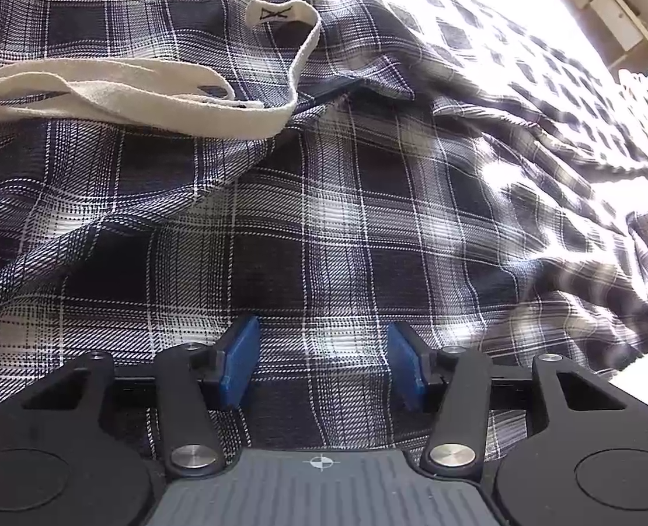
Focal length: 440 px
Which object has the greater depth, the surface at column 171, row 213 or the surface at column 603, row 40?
surface at column 603, row 40
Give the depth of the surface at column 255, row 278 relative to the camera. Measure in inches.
6.4
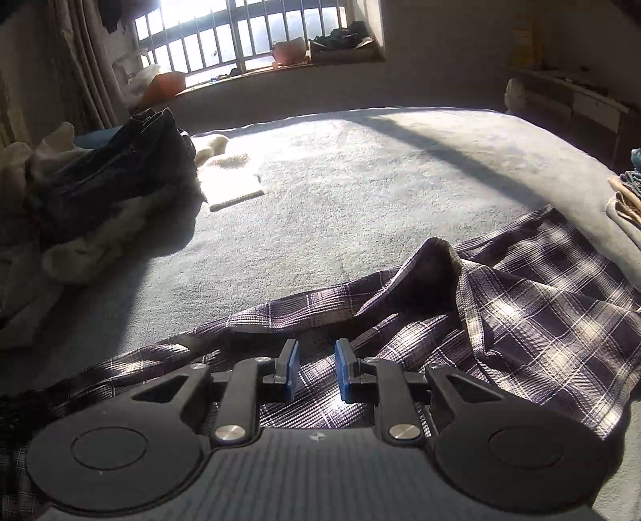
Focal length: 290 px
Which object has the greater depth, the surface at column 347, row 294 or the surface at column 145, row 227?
surface at column 145, row 227
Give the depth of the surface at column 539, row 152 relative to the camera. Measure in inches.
18.8
